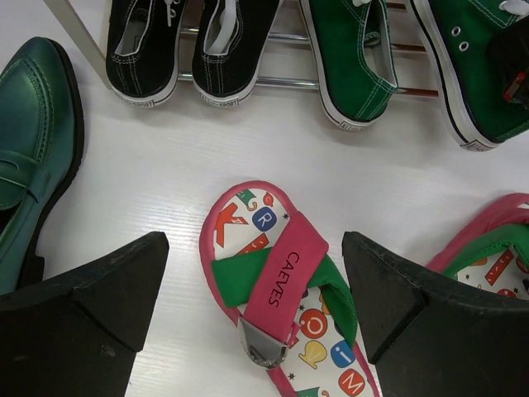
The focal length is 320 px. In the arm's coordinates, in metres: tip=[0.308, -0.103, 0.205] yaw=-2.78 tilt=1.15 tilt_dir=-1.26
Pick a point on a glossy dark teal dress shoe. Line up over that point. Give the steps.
Glossy dark teal dress shoe: at (41, 109)
Spot straight below the gripper: (244, 262)
Gap right in the image ≈ -0.190 m
Gap up in the image ≈ 0.140 m
Image right, in the arm's axes = (cos(yaw), sin(yaw)) = (cos(-2.78), sin(-2.78)) = (-0.935, -0.354)
Image up, in the arm's axes = (-sin(yaw), cos(yaw)) = (0.354, -0.935)
Move = gap right × image right + gap up × image up = -0.190 × (-0.935, -0.354) + 0.140 × (0.354, -0.935) = (0.227, -0.064) m
Target = tip + move = (0.308, -0.103) + (0.227, -0.064) = (0.535, -0.167) m
Length of the move = √(0.227² + (-0.064)²) = 0.236 m
Lined up already (within 0.02 m)? 0.236 ≥ 0.02, so no
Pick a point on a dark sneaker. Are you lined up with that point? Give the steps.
Dark sneaker: at (144, 32)
Spot straight below the gripper: (244, 262)
Gap right in the image ≈ -0.091 m
Gap up in the image ≈ 0.195 m
Image right, in the arm's axes = (cos(yaw), sin(yaw)) = (cos(-2.78), sin(-2.78)) = (-0.935, -0.354)
Image up, in the arm's axes = (-sin(yaw), cos(yaw)) = (0.354, -0.935)
Move = gap right × image right + gap up × image up = -0.091 × (-0.935, -0.354) + 0.195 × (0.354, -0.935) = (0.154, -0.150) m
Target = tip + move = (0.308, -0.103) + (0.154, -0.150) = (0.462, -0.253) m
Length of the move = √(0.154² + (-0.150)²) = 0.215 m
Lined up (within 0.02 m)? 0.215 ≥ 0.02, so no
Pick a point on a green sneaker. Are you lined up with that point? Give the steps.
Green sneaker: at (348, 29)
Spot straight below the gripper: (244, 262)
Gap right in the image ≈ 0.098 m
Gap up in the image ≈ 0.223 m
Image right, in the arm's axes = (cos(yaw), sin(yaw)) = (cos(-2.78), sin(-2.78)) = (-0.935, -0.354)
Image up, in the arm's axes = (-sin(yaw), cos(yaw)) = (0.354, -0.935)
Move = gap right × image right + gap up × image up = 0.098 × (-0.935, -0.354) + 0.223 × (0.354, -0.935) = (-0.013, -0.243) m
Target = tip + move = (0.308, -0.103) + (-0.013, -0.243) = (0.295, -0.346) m
Length of the move = √((-0.013)² + (-0.243)²) = 0.243 m
Lined up (within 0.02 m)? 0.243 ≥ 0.02, so no
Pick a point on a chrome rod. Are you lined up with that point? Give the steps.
Chrome rod: at (263, 82)
Spot straight below the gripper: (244, 262)
Gap right in the image ≈ 0.021 m
Gap up in the image ≈ 0.208 m
Image right, in the arm's axes = (cos(yaw), sin(yaw)) = (cos(-2.78), sin(-2.78)) = (-0.935, -0.354)
Image up, in the arm's axes = (-sin(yaw), cos(yaw)) = (0.354, -0.935)
Move = gap right × image right + gap up × image up = 0.021 × (-0.935, -0.354) + 0.208 × (0.354, -0.935) = (0.054, -0.202) m
Target = tip + move = (0.308, -0.103) + (0.054, -0.202) = (0.362, -0.305) m
Length of the move = √(0.054² + (-0.202)²) = 0.209 m
Lined up (within 0.02 m)? 0.209 ≥ 0.02, so no
